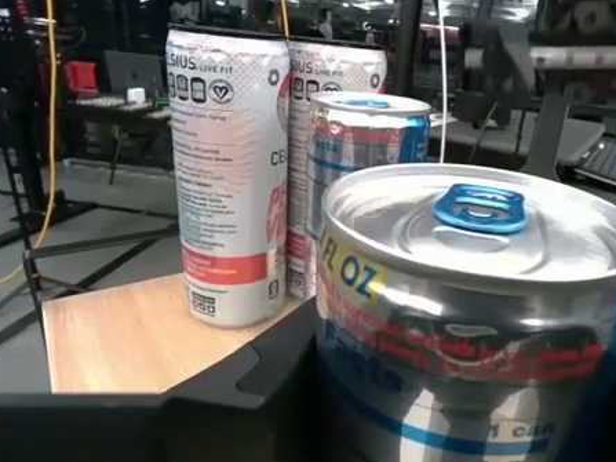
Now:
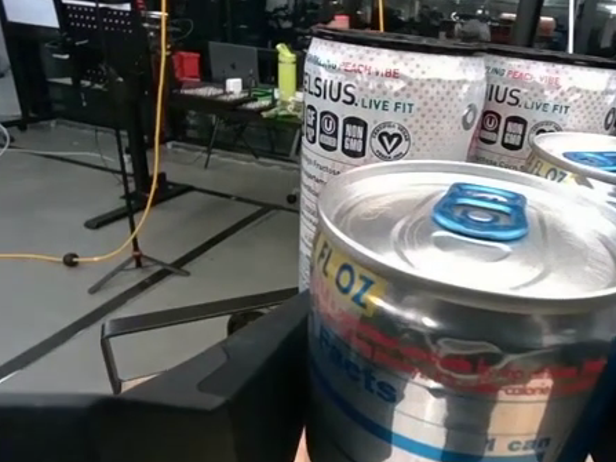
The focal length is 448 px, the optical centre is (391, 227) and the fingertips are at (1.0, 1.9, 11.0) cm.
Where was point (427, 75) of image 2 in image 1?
[242, 50]
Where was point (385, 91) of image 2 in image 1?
[213, 60]
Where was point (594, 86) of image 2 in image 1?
[357, 59]
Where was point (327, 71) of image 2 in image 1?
[177, 49]
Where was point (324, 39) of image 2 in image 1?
[177, 30]
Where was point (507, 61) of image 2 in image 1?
[303, 44]
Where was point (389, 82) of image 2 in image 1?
[215, 54]
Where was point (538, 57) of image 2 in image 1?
[320, 41]
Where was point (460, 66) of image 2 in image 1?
[267, 46]
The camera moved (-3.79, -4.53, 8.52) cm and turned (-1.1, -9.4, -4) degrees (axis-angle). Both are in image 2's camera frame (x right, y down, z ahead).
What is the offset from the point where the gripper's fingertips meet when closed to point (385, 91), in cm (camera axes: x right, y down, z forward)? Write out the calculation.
Match in image 1: (213, 60)
Lens distortion: small
Without the rotation = (213, 60) rotated by (1.1, 9.4, 4) degrees = (304, 49)
Disparity in x = 304 − 385 = -81 px
Pixels from centre = 304 − 391 = -87 px
Depth = (focal length × move right − pixels from centre × move ahead) / disparity = (448 × (-3.79) − (-87) × 8.52) / (-81) = (-1697.92 − (-741.24)) / (-81) = -956.68 / (-81) = 11.8 cm
Right of the camera = (x − centre x) × depth / focal length = (385 − 391) × 11.8 / 448 = -0.2 cm
Down from the camera = (y − centre y) × depth / focal length = (91 − 227) × 11.8 / 448 = -3.6 cm
From the fingertips = (right, down, depth) − fingertips = (-0.2, -3.6, 11.8) − (1.0, 1.9, 11.0) = (-1.2, -5.5, 0.8) cm
Between the fingers? no
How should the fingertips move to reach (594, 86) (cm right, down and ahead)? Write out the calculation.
Match in image 1: (357, 59)
Lens distortion: small
Without the rotation = (357, 59) rotated by (1.1, 9.4, 4) degrees = (443, 49)
Disparity in x = 443 − 594 = -151 px
Pixels from centre = 443 − 391 = 52 px
Depth = (focal length × move right − pixels from centre × move ahead) / disparity = (448 × (-3.79) − 52 × 8.52) / (-151) = (-1697.92 − 443.04) / (-151) = -2140.96 / (-151) = 14.2 cm
Right of the camera = (x − centre x) × depth / focal length = (594 − 391) × 14.2 / 448 = 6.4 cm
Down from the camera = (y − centre y) × depth / focal length = (86 − 227) × 14.2 / 448 = -4.5 cm
From the fingertips = (right, down, depth) − fingertips = (6.4, -4.5, 14.2) − (1.0, 1.9, 11.0) = (5.4, -6.4, 3.2) cm
Between the fingers? no
